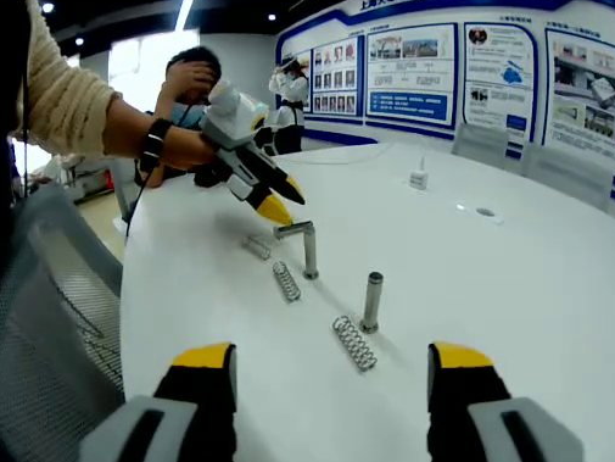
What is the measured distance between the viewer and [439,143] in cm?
209.9

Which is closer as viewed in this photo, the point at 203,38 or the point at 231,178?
the point at 231,178

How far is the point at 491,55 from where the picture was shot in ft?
4.27

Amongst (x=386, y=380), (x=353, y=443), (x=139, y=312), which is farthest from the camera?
(x=139, y=312)

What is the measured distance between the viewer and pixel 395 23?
6.365ft

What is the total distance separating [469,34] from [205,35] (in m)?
4.21

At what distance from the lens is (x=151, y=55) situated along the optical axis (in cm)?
298.7

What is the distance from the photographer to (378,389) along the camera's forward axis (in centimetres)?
15.4

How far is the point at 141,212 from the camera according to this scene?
1.555 ft

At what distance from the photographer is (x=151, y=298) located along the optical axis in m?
0.24

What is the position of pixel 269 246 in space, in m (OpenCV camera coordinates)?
(-0.050, 0.021, 0.338)

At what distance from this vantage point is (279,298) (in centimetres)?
25.0

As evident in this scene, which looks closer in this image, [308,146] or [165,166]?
[165,166]

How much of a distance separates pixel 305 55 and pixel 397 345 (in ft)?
14.12

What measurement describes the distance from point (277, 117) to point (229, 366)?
8.587 ft

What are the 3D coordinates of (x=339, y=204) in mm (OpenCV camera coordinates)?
(57, -48, 460)

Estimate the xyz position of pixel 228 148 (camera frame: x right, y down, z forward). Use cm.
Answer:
(-10.0, -10.2, 29.7)

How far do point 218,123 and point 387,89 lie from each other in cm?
270.3

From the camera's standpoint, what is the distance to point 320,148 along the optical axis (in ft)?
12.39

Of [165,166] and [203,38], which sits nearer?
[165,166]

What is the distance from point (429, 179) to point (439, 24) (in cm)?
218.8

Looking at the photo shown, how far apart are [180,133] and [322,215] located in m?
0.25

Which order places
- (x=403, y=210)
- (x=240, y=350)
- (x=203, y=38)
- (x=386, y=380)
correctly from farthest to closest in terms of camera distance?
(x=203, y=38)
(x=403, y=210)
(x=240, y=350)
(x=386, y=380)
